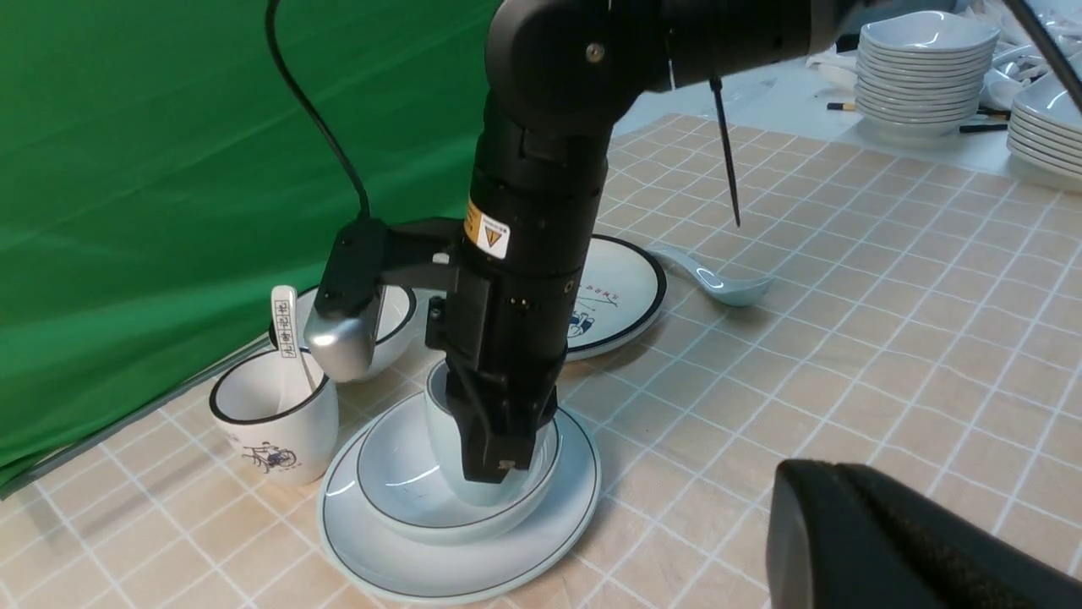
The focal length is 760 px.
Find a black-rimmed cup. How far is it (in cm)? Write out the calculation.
Pixel: (283, 434)
Endpoints: (245, 359), (322, 475)
Apparent span = sqrt((322 - 245)**2 + (475 - 359)**2) = 139 px
Physical span ~ 9.4 cm
Depth = focal length * physical span / apparent span = 760 * 9.4 / 139 = 51.4 cm
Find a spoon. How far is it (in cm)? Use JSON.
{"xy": [738, 293], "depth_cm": 63.4}
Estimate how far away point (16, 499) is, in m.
0.54
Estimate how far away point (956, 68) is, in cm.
80.4
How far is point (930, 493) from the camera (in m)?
0.47
